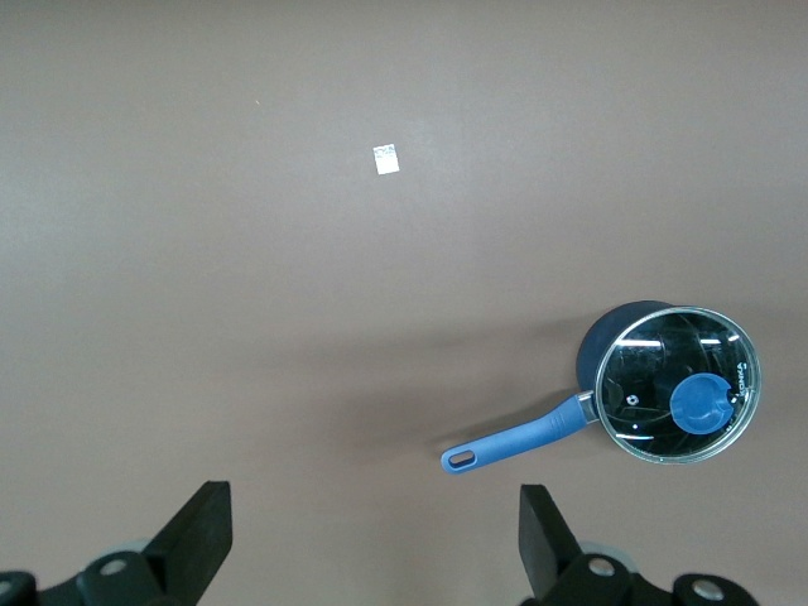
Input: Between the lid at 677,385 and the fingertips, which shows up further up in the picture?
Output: the lid at 677,385
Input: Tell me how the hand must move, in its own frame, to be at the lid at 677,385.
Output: 11.0 inches to the right, then 1.7 inches down, then 12.6 inches forward
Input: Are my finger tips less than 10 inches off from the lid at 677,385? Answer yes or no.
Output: no
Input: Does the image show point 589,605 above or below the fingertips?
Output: below
